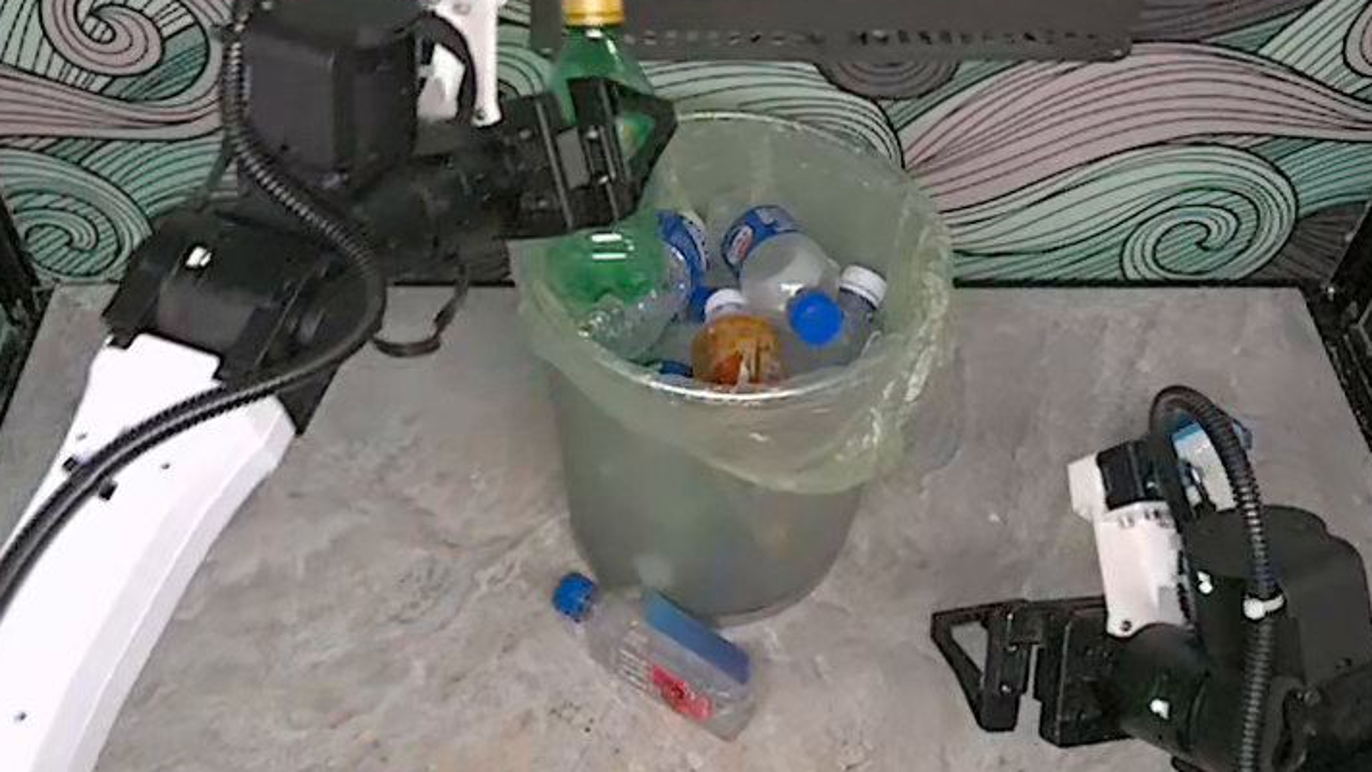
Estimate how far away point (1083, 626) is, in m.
0.668
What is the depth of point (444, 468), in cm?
110.7
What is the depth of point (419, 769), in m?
0.949
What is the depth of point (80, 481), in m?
0.477
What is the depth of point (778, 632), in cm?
101.5
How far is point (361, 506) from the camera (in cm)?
109.0
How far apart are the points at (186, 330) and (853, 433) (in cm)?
43.3
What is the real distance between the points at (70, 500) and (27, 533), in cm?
1.8
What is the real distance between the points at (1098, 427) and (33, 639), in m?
0.898
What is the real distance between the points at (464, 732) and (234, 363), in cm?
53.0
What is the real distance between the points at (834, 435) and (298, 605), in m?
0.438
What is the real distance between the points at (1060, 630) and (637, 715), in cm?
38.3
